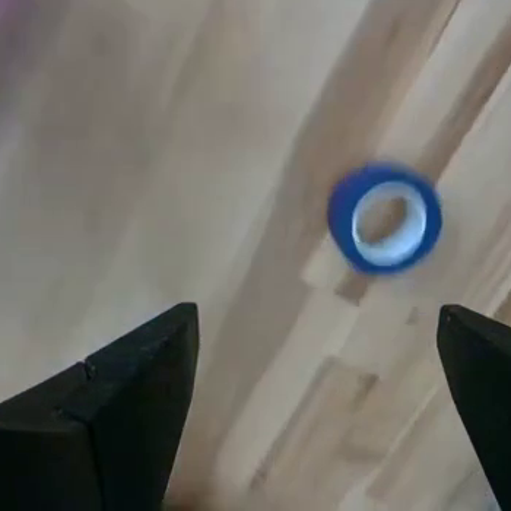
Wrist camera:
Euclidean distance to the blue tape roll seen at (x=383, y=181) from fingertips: 6.3 inches.
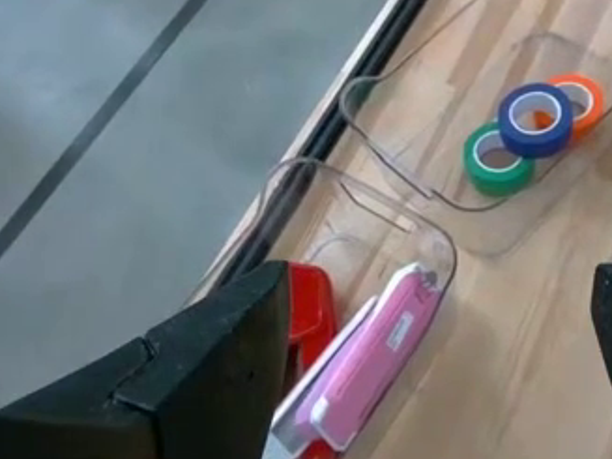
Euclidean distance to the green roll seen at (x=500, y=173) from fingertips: 16.2 inches.
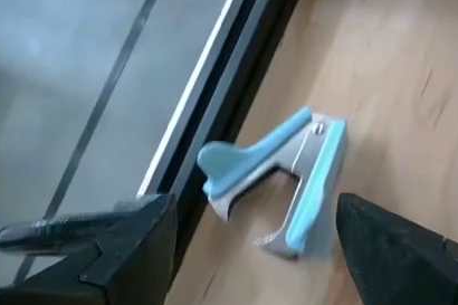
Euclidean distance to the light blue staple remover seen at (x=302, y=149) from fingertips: 1.0 inches.
